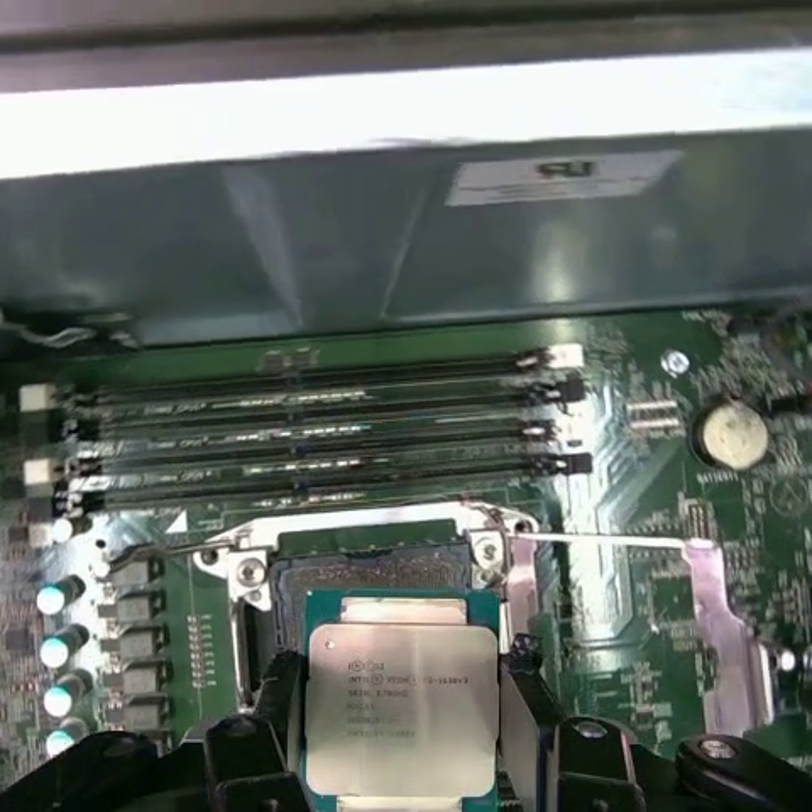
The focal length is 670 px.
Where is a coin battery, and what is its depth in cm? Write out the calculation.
Location: (731, 435)
Opposite edges: (694, 435), (770, 435)
Apparent span = 770 − 694 = 76 px
Real span ≈ 2.3 cm
Depth = focal length × real span / apparent span = 670 × 2.3 / 76 = 20.3 cm
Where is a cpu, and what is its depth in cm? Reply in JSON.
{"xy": [401, 702], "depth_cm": 15.0}
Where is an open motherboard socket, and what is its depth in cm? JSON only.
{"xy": [364, 574], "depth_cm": 19.8}
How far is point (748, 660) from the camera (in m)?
0.15
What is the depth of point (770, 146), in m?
0.09
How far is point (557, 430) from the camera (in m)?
0.19
